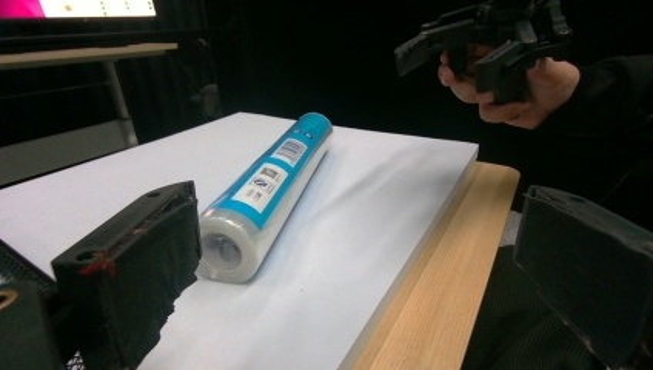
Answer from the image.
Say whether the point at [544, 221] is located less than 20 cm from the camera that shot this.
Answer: Yep.
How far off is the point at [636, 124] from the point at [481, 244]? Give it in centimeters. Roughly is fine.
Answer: That's roughly 19 cm.
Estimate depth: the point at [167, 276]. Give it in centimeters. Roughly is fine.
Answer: Maybe 8 cm.
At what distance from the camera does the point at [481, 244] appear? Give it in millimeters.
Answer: Close to 325 mm.
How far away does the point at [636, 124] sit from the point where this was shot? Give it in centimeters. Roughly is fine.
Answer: Around 32 cm.
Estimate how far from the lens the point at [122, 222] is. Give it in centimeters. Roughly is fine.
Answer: Somewhere near 7 cm.
